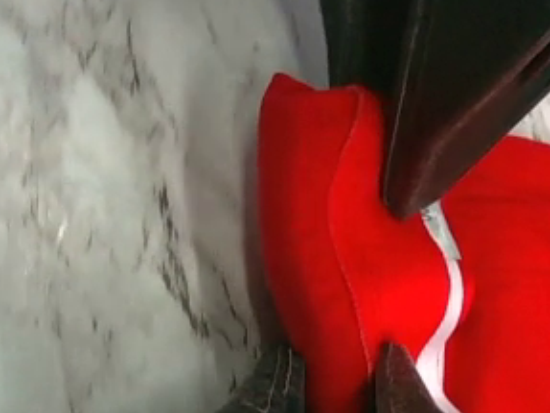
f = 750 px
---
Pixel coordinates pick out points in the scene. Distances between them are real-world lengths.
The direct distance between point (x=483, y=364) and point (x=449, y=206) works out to 3.7cm.
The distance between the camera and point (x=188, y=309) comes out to 15.0cm.
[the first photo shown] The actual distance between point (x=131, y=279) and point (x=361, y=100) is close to 5.5cm.
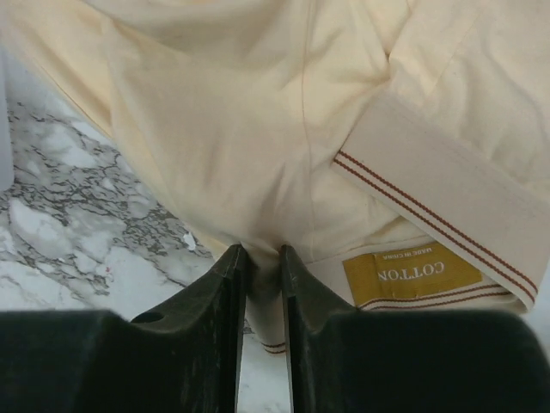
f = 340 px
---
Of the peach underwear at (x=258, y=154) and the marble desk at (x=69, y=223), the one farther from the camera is the marble desk.
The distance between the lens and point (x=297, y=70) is 14.0cm.
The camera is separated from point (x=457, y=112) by 13.6cm.
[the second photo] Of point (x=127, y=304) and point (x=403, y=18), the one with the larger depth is point (x=127, y=304).
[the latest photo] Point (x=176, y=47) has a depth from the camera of 14.1cm.
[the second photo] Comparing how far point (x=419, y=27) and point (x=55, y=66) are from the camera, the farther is point (x=55, y=66).
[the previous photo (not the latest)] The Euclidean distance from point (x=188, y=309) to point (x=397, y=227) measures 4.4cm.
